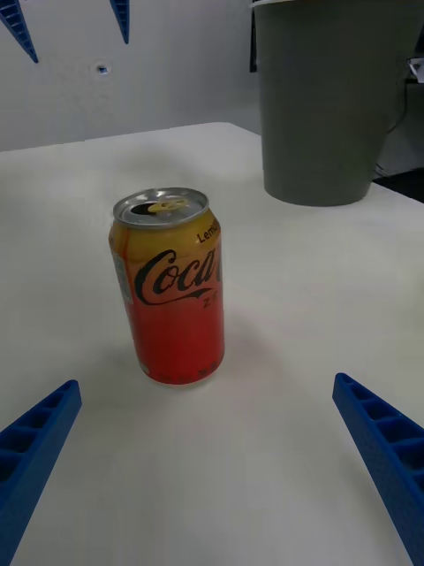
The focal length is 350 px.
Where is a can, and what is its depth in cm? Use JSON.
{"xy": [168, 266], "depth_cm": 18.3}
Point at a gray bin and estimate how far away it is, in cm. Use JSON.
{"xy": [329, 91], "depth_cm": 39.1}
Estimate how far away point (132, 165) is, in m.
0.693
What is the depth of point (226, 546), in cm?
16.3
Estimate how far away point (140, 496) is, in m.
0.181
